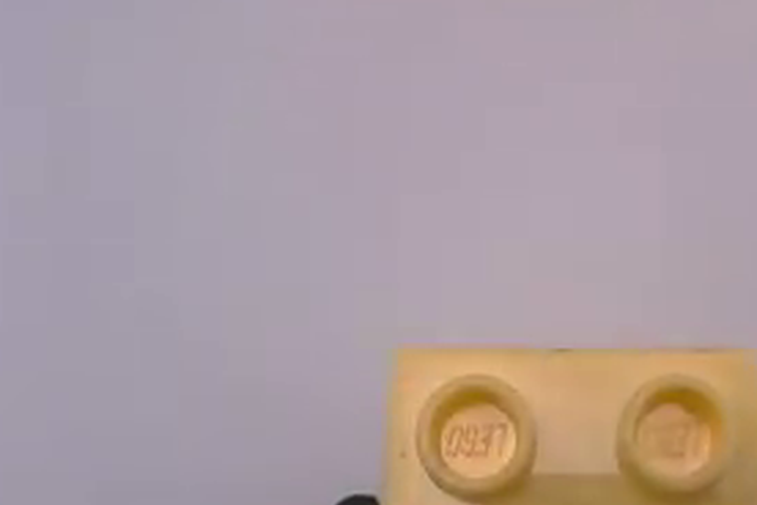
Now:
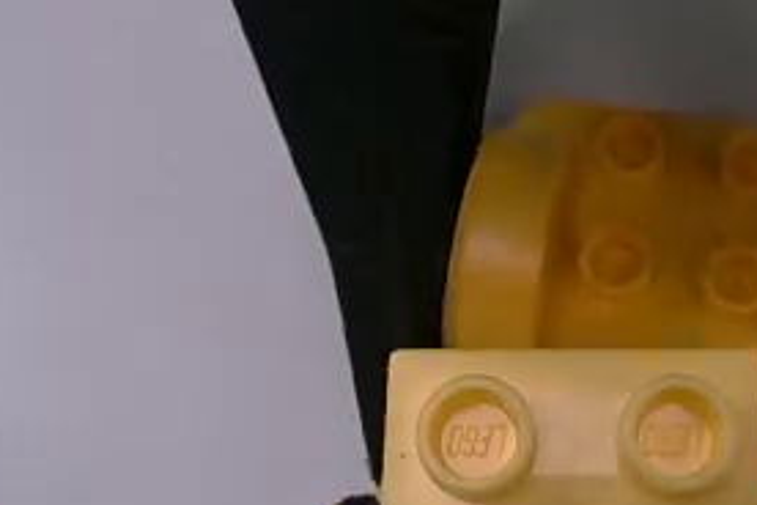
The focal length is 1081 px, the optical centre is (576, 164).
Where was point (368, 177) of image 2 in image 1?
moved
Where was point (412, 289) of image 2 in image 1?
moved
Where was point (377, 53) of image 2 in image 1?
moved
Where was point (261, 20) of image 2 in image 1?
moved
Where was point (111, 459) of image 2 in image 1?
out of view
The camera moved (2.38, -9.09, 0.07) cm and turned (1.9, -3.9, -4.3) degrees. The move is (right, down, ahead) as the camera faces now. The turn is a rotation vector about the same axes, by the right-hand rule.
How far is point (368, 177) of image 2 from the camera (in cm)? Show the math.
In image 1: it moved, so can't triangulate
Depth by eye: about 11.5 cm
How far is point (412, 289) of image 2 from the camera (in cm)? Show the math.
In image 1: it moved, so can't triangulate
Depth by eye: about 12.1 cm
